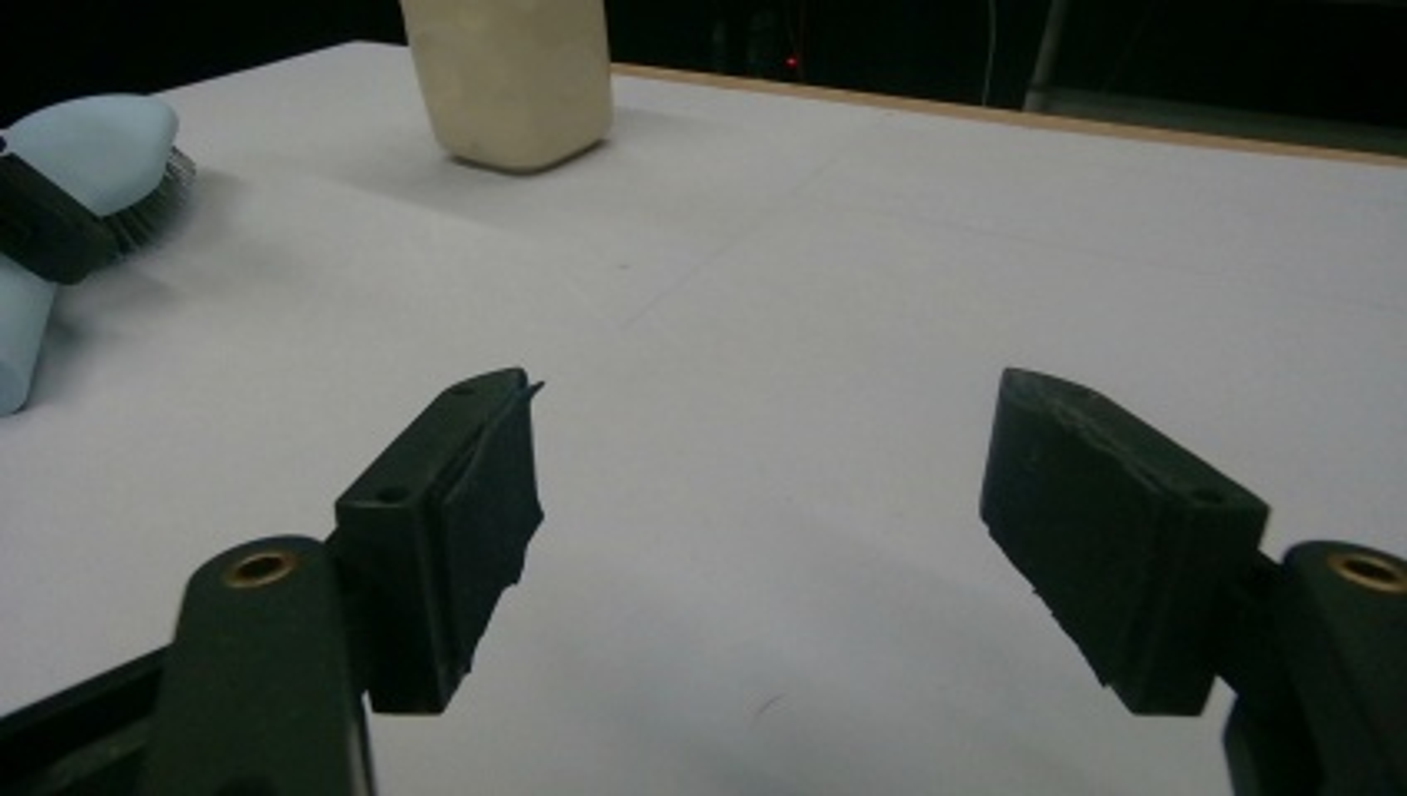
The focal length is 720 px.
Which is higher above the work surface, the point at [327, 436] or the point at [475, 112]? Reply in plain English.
The point at [475, 112] is higher.
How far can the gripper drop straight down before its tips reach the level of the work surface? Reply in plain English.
I'd estimate 6.0 centimetres.
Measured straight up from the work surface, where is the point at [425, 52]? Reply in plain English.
Its height is 5.8 centimetres.
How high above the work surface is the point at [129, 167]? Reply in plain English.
It's 3.4 centimetres up.
